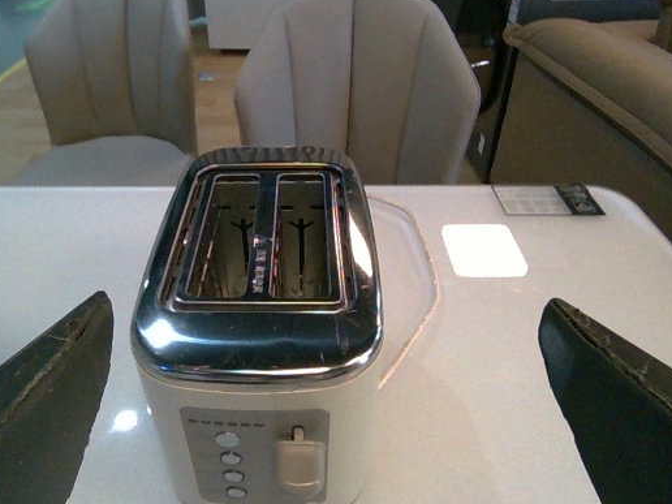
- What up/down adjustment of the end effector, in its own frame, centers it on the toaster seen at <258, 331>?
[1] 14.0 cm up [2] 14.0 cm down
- 2
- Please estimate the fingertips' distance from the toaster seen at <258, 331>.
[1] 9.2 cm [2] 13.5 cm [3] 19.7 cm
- 3
